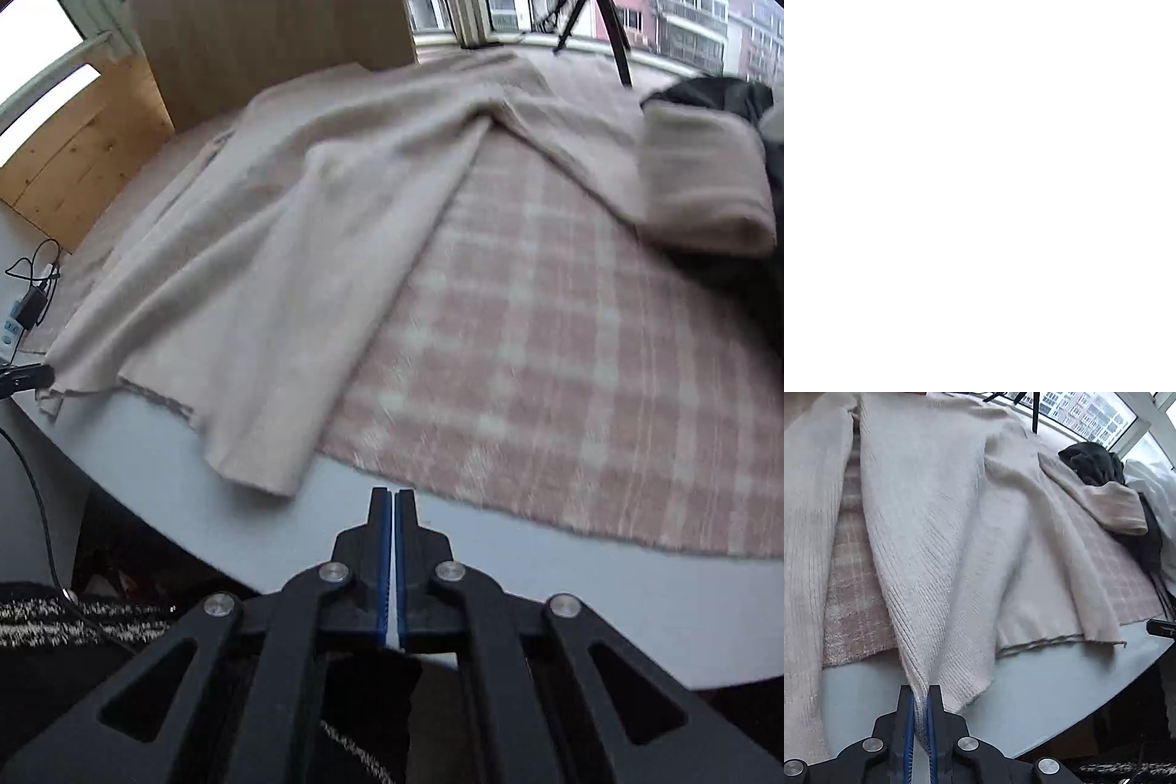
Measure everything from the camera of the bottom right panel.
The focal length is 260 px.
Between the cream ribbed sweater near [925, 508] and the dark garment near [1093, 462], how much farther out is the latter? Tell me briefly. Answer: Roughly 347 millimeters.
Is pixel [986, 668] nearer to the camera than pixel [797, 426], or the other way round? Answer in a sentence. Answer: The closer one is pixel [986, 668].
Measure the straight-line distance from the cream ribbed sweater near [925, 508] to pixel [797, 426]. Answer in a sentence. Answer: It comes to 184 millimeters.
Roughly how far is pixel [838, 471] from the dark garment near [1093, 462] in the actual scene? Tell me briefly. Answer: Around 593 millimeters, point to point.
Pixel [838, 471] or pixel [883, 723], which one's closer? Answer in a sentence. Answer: Pixel [883, 723] is closer to the camera.
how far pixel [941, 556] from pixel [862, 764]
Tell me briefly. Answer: 145 millimeters
